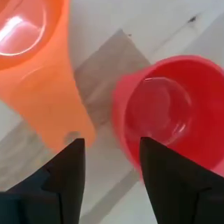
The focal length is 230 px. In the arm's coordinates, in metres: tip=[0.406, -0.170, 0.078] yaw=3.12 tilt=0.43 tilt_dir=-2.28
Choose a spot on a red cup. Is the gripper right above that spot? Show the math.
Red cup: at (183, 120)
Going straight down, the gripper lands at: (93, 138)
Offset right in the image ≈ 0.078 m
Offset up in the image ≈ 0.009 m
Image right, in the arm's axes = (cos(yaw), sin(yaw)) = (cos(3.12), sin(3.12)) = (-1.000, 0.022)
Image up, in the arm's axes = (-sin(yaw), cos(yaw)) = (-0.022, -1.000)
Move = offset right * image right + offset up * image up = 0.078 * (-1.000, 0.022) + 0.009 * (-0.022, -1.000) = (-0.078, -0.007) m
Target = tip + move = (0.406, -0.170) + (-0.078, -0.007) = (0.328, -0.177) m
Distance to move = sqrt((-0.078)^2 + (-0.007)^2) = 0.078 m
Lined up (within 0.02 m)? 0.078 >= 0.02, so no
